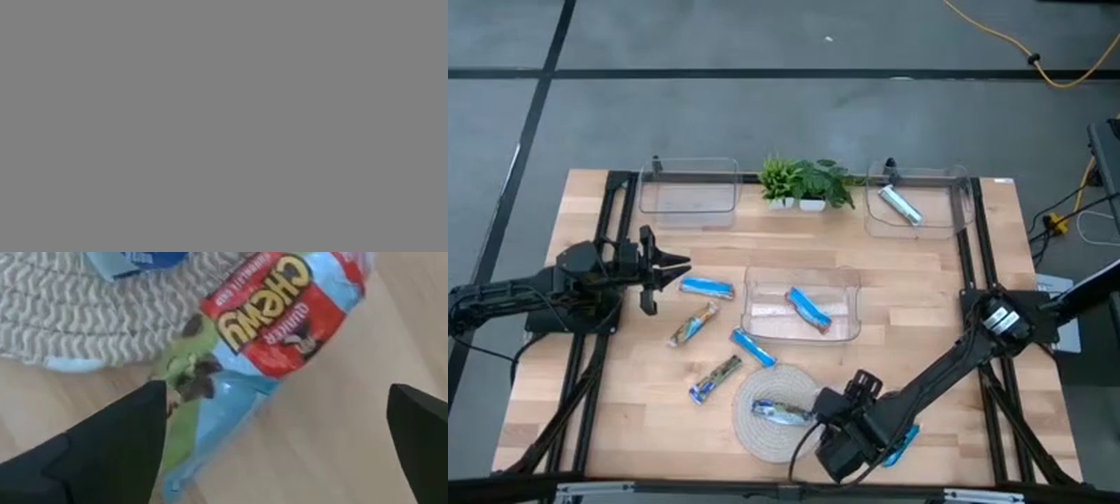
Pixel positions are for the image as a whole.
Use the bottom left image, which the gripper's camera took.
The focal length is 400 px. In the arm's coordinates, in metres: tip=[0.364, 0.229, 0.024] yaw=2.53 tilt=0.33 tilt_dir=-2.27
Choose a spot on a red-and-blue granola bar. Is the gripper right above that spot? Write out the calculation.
Red-and-blue granola bar: pixel (266, 323)
Spot straight below the gripper: (271, 389)
Offset right in the picture ≈ -0.003 m
Offset up in the picture ≈ 0.022 m
Picture right, in the arm's axes = (cos(yaw), sin(yaw)) = (cos(2.53), sin(2.53)) = (-0.819, 0.574)
Picture up, in the arm's axes = (-sin(yaw), cos(yaw)) = (-0.574, -0.819)
Move = offset right × picture right + offset up × picture up = -0.003 × (-0.819, 0.574) + 0.022 × (-0.574, -0.819) = (-0.010, -0.020) m
Goal = tip + move = (0.364, 0.229) + (-0.010, -0.020) = (0.354, 0.209) m
Distance to move = √((-0.010)² + (-0.020)²) = 0.022 m
Lined up (within 0.02 m)? 0.022 ≥ 0.02, so no
